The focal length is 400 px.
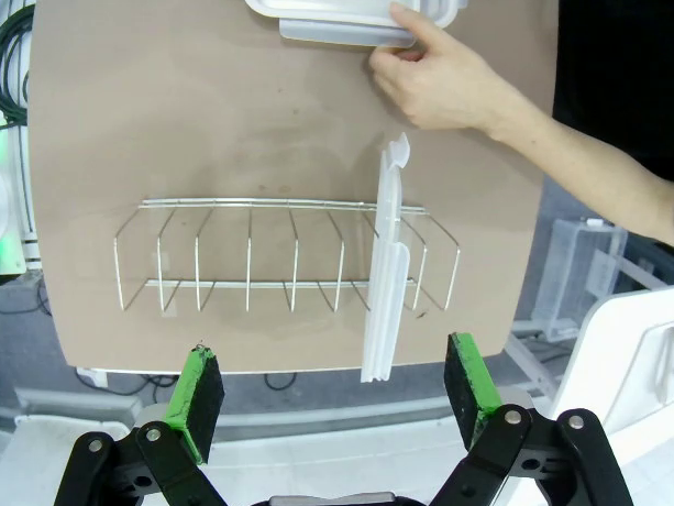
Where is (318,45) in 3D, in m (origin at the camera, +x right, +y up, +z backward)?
(-0.019, 0.205, -0.360)

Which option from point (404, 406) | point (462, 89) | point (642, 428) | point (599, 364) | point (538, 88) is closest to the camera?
point (462, 89)

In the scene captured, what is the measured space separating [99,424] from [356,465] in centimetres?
116.0

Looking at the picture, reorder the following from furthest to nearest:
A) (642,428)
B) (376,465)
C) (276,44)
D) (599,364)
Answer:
(376,465), (642,428), (599,364), (276,44)

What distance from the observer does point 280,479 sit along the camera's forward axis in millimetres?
1439

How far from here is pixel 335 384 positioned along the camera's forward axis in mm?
1616

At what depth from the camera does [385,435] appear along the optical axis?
5.526 ft

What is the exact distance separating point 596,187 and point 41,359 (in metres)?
1.980

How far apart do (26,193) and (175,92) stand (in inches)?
13.56

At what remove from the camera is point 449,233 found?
43.7 centimetres

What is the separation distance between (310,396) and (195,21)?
1.528 m

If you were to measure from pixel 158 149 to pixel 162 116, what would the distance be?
3.4 cm

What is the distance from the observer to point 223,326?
0.434 metres

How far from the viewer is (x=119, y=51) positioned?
1.080 ft

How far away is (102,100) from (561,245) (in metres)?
1.649

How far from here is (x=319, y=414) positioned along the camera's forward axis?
1.645 metres

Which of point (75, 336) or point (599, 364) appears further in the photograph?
point (599, 364)

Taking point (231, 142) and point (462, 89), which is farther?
point (231, 142)

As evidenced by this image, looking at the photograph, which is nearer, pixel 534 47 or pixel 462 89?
pixel 462 89

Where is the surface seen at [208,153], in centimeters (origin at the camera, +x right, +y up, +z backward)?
(-12.8, 9.9, -37.7)

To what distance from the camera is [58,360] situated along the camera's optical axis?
1412 mm

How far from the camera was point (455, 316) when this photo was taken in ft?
1.541

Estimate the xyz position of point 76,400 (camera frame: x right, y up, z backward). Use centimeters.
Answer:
(-120.1, -66.8, -147.1)
